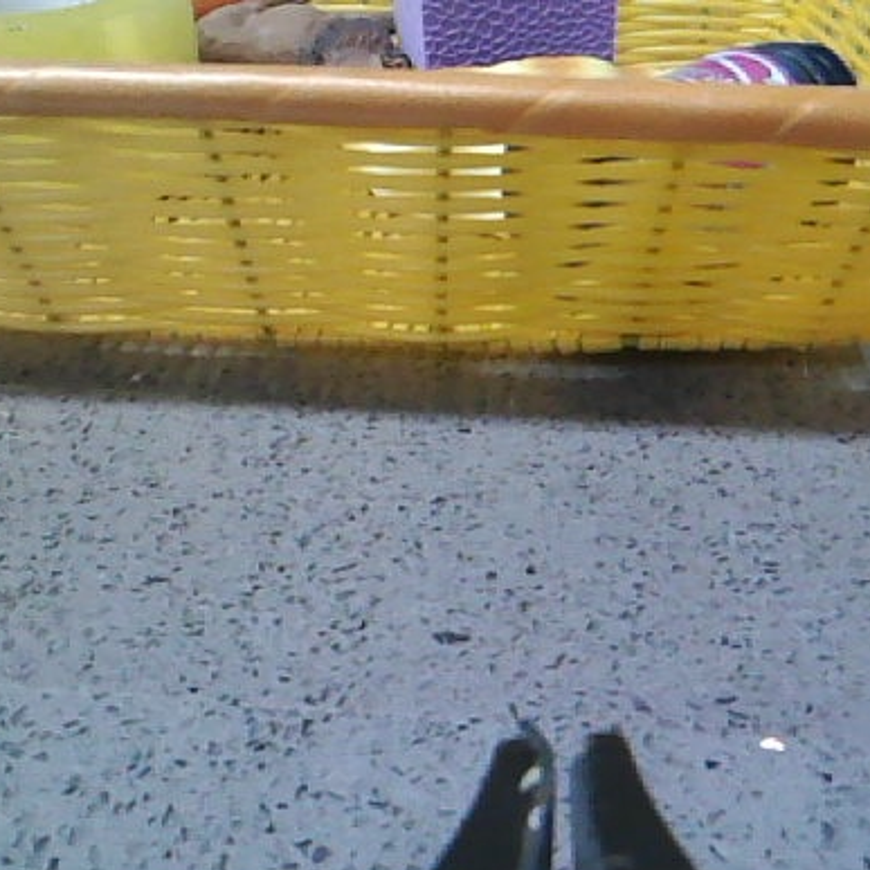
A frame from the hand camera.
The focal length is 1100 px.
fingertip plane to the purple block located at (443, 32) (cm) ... 25
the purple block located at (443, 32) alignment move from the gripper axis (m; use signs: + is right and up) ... (-0.03, 0.09)
